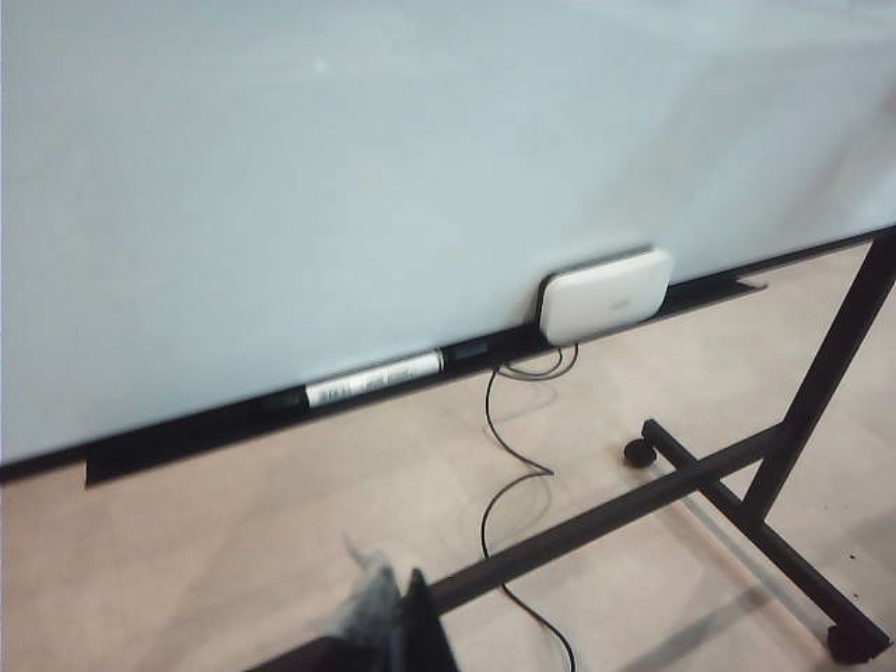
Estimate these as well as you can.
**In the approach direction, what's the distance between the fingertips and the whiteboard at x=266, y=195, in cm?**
29.5

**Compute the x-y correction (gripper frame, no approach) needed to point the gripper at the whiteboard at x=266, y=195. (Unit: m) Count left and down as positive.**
+0.105, +0.027

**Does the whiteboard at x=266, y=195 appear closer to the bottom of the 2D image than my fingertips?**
no

